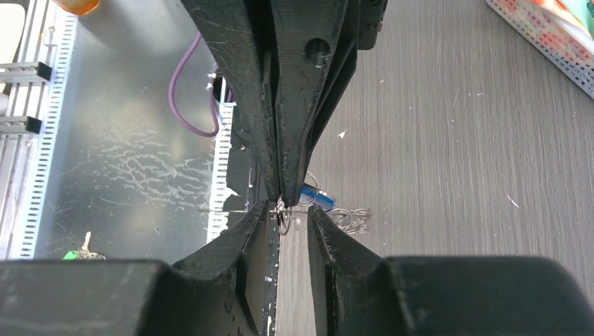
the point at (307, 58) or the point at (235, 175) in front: point at (307, 58)
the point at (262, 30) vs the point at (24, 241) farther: point at (24, 241)
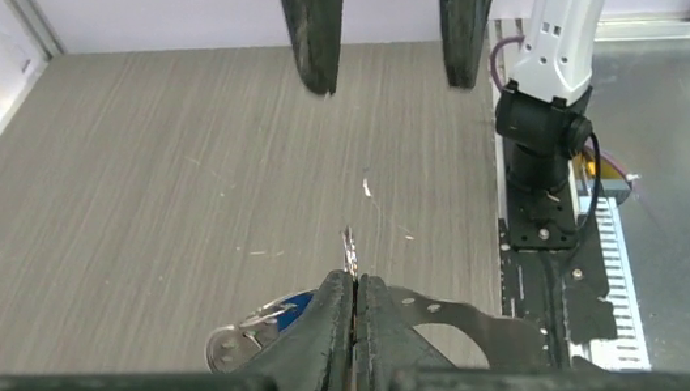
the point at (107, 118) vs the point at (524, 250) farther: point at (107, 118)
